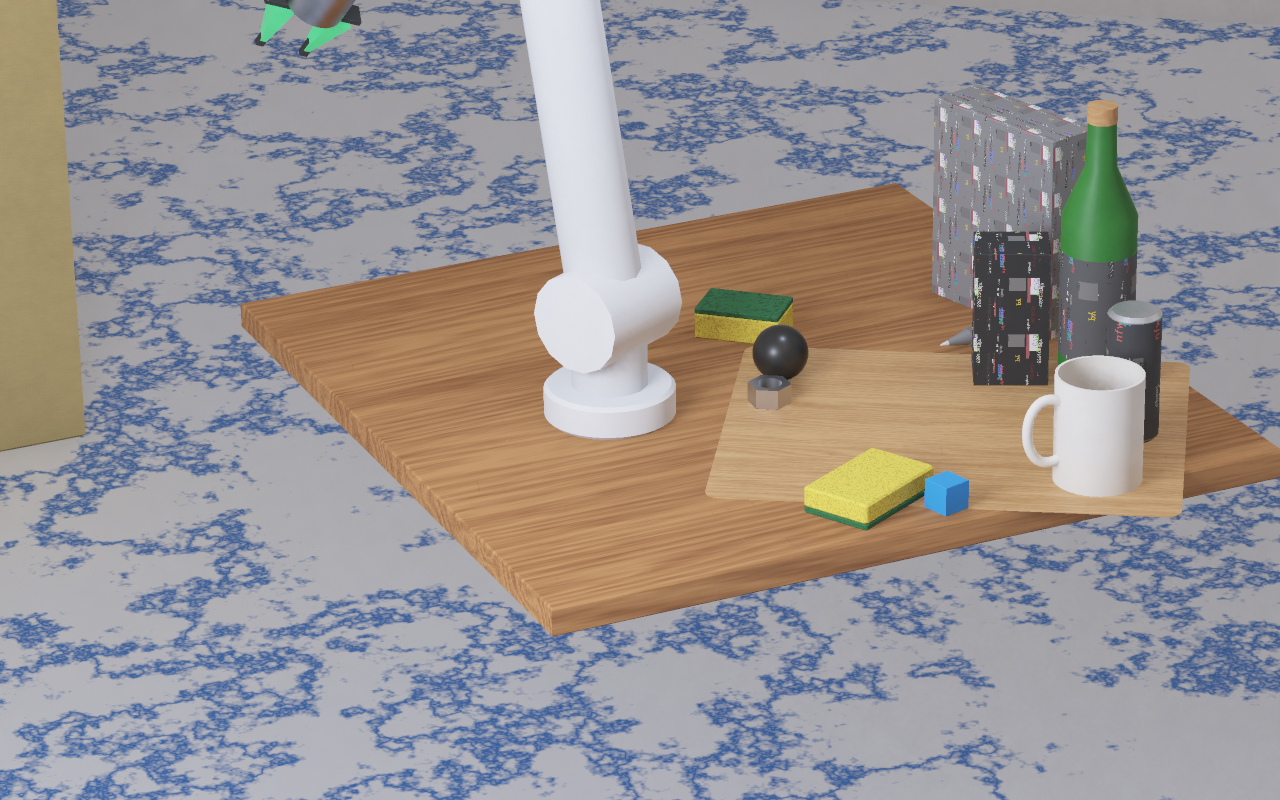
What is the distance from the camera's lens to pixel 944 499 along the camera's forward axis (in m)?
4.42

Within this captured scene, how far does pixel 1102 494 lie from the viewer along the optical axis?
4.46m

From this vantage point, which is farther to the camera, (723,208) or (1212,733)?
(723,208)

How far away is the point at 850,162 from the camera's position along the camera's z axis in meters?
7.46

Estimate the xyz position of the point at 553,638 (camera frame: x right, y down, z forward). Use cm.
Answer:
(-11.0, 30.3, 593.1)

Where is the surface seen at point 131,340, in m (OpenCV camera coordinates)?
(-0.744, -0.087, 6.837)

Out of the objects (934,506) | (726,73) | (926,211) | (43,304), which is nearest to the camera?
(934,506)

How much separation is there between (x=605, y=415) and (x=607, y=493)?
0.408 ft

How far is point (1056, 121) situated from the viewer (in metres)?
4.78

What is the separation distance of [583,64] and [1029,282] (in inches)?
20.26

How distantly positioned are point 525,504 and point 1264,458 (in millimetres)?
724

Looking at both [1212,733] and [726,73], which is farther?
[726,73]

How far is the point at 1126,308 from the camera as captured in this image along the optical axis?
4.54 m

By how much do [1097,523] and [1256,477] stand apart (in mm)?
1668

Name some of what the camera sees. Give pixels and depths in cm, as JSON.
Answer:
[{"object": "block", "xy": [946, 493], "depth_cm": 441.8}, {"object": "nut", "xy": [769, 392], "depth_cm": 465.6}]

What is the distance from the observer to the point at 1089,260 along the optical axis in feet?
15.13

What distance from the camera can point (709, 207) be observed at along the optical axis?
7.29 m

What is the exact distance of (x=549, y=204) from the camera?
287.91 inches
